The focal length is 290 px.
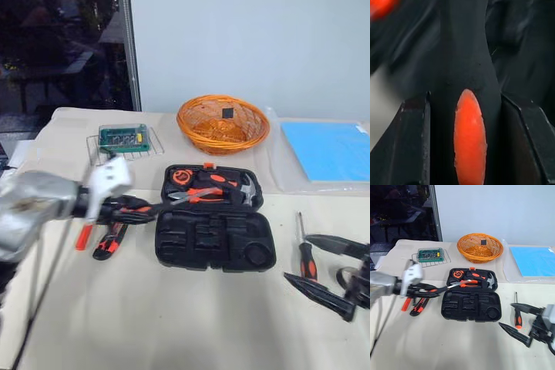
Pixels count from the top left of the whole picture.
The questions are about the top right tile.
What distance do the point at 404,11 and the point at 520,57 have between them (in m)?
0.093

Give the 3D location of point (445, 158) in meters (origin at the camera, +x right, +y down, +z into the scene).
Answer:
(-0.005, 0.017, 0.076)

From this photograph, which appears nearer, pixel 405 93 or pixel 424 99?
pixel 424 99

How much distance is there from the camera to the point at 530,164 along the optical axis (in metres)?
0.064

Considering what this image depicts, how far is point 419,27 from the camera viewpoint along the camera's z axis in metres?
0.210

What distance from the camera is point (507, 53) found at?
213 millimetres

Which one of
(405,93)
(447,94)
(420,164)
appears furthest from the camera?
(405,93)

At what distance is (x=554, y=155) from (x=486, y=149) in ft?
0.060

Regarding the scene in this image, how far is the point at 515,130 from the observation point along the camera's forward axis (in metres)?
0.074

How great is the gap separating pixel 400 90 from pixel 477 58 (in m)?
0.113

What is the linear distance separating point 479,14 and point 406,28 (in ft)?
0.402

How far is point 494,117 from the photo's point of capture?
8.0cm

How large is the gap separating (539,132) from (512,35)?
0.531 feet

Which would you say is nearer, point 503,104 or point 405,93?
point 503,104

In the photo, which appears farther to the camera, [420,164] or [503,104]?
[503,104]

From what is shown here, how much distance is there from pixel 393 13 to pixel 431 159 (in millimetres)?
162

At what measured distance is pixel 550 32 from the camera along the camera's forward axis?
0.737 ft

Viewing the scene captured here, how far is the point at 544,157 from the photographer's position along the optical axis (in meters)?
0.063

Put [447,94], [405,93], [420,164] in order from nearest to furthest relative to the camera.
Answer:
[420,164], [447,94], [405,93]

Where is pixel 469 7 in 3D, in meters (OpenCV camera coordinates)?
(0.002, -0.029, 0.095)

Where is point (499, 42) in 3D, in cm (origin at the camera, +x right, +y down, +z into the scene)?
(2.7, -3.8, 21.7)

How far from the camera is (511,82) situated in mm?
202

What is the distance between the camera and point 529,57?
21.2cm
